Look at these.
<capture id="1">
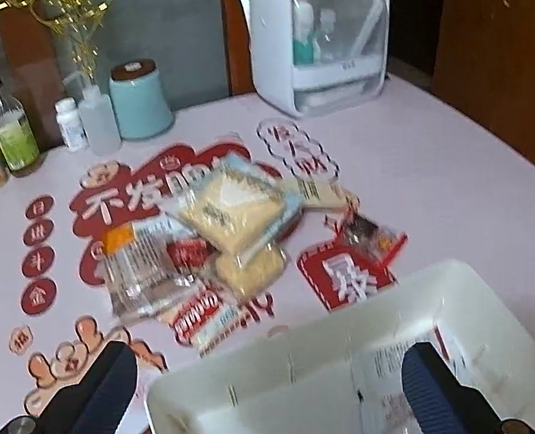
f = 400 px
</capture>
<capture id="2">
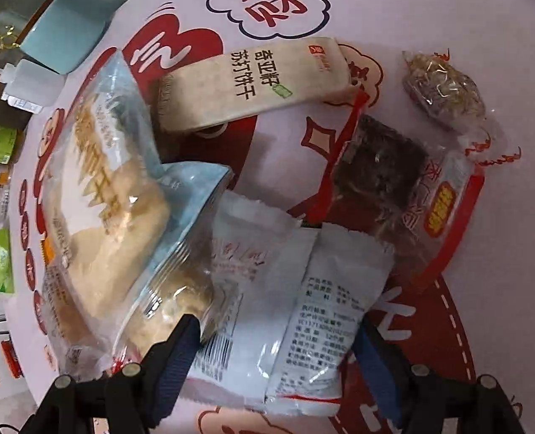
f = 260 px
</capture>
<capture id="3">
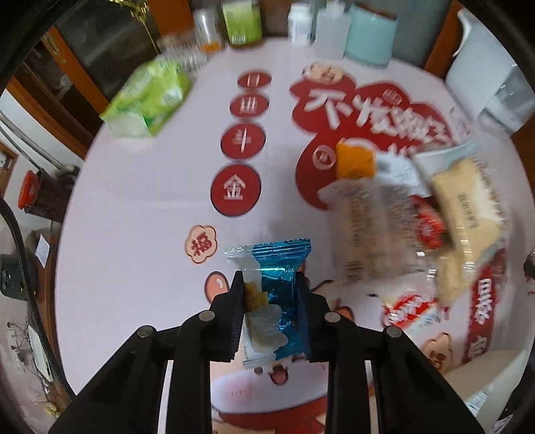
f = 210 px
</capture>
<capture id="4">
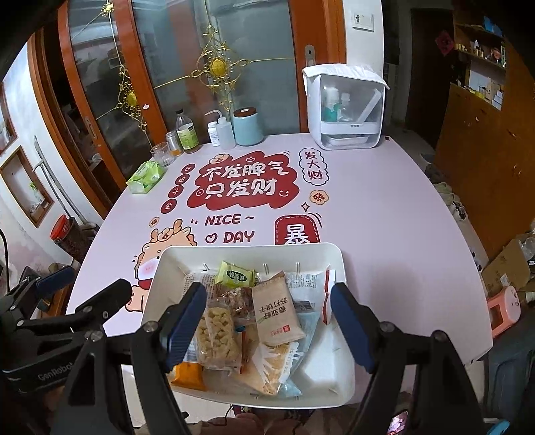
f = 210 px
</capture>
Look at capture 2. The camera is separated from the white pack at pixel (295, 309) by 0.09 meters.
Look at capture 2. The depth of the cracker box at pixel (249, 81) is 0.13 meters.
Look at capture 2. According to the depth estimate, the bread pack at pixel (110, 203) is 0.10 meters from the camera.
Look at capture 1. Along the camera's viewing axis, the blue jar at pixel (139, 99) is 0.66 meters out.
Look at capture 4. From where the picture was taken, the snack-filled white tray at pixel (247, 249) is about 0.33 meters away.
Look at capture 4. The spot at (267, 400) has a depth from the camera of 0.21 meters.
